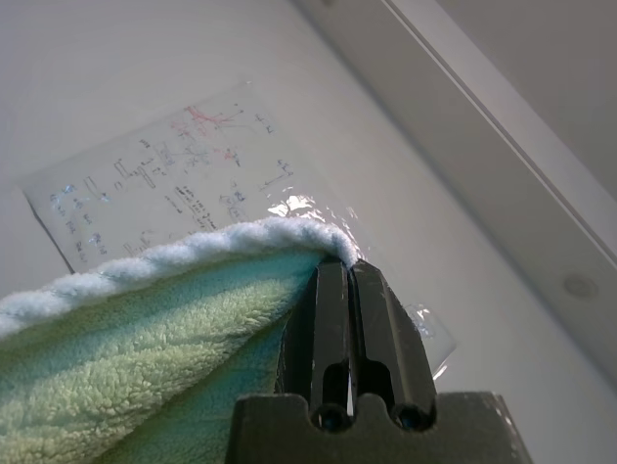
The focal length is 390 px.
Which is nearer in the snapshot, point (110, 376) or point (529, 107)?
point (110, 376)

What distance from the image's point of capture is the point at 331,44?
4.760 feet

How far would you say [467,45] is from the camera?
1239 mm

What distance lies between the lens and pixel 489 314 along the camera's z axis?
1.332 m

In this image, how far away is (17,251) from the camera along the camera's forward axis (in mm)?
940

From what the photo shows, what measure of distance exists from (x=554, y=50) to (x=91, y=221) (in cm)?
137.8

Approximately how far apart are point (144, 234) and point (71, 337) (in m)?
1.001

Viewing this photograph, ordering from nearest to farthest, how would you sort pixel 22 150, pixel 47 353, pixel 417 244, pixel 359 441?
pixel 359 441 < pixel 47 353 < pixel 22 150 < pixel 417 244

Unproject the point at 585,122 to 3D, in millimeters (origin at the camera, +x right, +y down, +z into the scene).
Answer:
(828, -327, 1158)

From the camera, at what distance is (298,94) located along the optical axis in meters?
1.343

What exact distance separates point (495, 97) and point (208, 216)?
0.960 metres

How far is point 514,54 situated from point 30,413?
1.414 metres

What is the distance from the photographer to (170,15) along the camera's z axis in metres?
1.267

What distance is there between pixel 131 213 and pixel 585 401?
1.608 meters

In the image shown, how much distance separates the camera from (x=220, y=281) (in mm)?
134

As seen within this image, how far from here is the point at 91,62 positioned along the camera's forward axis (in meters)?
1.135

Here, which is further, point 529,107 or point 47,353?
point 529,107

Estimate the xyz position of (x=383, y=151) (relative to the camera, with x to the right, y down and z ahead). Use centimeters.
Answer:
(26.9, -29.0, 139.0)

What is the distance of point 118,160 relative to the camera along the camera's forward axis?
42.69 inches

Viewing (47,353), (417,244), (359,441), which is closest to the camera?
(359,441)

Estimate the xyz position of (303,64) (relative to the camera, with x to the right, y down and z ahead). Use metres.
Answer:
(-0.018, -0.605, 1.387)

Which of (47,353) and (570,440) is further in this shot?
(570,440)

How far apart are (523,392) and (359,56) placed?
128.7 cm
